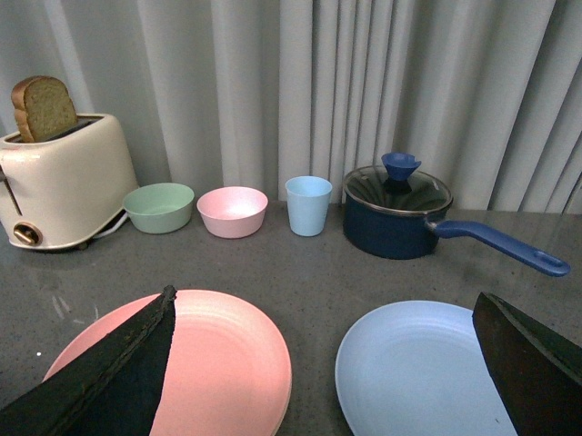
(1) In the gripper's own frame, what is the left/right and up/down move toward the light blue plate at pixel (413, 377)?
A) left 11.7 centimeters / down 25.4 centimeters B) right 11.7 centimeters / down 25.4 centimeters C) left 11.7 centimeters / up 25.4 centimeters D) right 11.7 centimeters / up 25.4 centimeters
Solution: B
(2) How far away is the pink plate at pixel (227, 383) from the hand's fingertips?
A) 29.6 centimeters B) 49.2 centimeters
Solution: A
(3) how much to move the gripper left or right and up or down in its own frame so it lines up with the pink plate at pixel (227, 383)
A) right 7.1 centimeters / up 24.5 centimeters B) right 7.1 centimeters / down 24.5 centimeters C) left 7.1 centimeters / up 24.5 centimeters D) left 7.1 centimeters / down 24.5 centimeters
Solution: D
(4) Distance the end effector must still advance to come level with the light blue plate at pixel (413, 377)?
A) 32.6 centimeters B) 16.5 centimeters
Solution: B
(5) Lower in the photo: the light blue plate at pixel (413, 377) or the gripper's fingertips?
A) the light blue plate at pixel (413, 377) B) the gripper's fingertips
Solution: A
